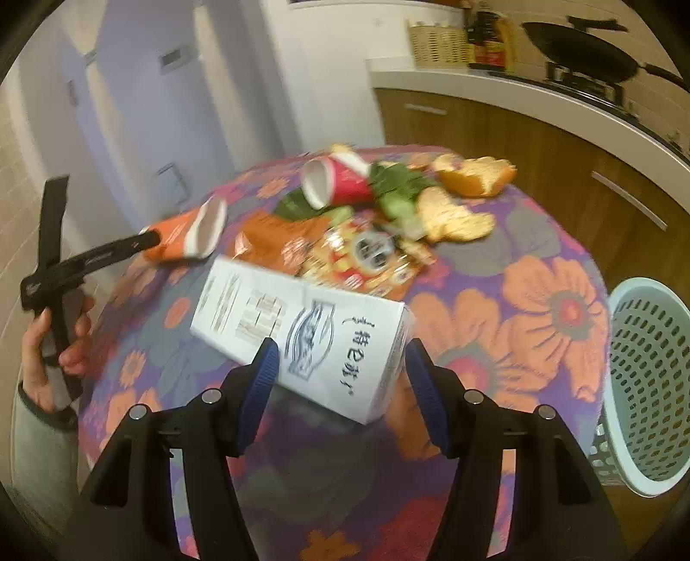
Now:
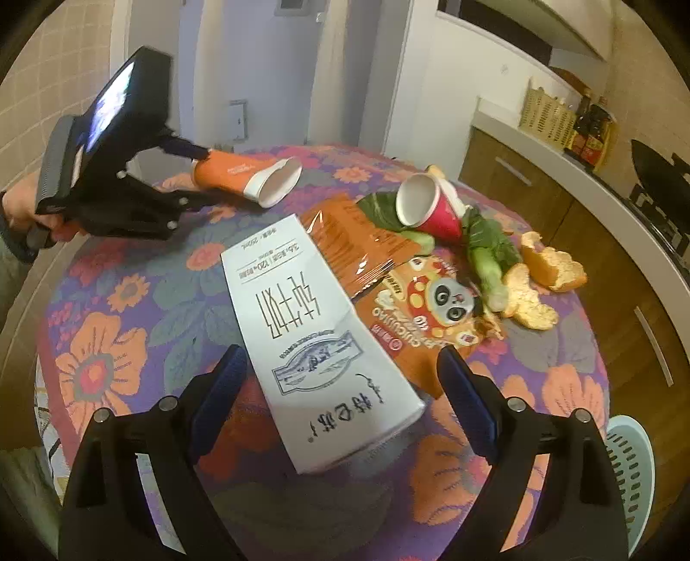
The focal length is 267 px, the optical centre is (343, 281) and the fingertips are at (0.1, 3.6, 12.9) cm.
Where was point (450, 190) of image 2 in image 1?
[350, 159]
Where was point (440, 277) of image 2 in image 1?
[357, 234]
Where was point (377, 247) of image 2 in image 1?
[292, 237]
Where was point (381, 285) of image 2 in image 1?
[304, 268]
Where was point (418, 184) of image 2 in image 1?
[316, 169]
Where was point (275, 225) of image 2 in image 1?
[215, 264]
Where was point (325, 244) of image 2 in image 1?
[255, 255]
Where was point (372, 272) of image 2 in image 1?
[295, 259]
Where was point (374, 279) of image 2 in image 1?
[299, 264]
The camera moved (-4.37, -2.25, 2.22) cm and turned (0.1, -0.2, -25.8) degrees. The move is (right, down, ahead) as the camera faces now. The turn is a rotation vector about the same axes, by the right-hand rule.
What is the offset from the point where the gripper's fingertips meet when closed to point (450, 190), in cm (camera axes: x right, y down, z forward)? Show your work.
In image 1: (350, 159)
Lens distortion: too large to triangulate
Estimated depth ≈ 25.4 cm
Right of the camera ≈ 11.3 cm
Down from the camera ≈ -9.5 cm
From the fingertips = (right, down, depth) − fingertips = (11.3, -9.5, 25.4) − (0.1, 3.6, 12.9) = (11.2, -13.1, 12.5) cm
If I closed now, would that point be between the fingertips? no
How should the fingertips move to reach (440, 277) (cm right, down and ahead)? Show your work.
In image 1: (357, 234)
Lens distortion: too large to triangulate
Estimated depth ≈ 18.1 cm
Right of the camera ≈ 7.0 cm
Down from the camera ≈ -0.2 cm
From the fingertips = (right, down, depth) − fingertips = (7.0, -0.2, 18.1) − (0.1, 3.6, 12.9) = (6.9, -3.8, 5.2) cm
If I closed now, would that point be between the fingertips? no
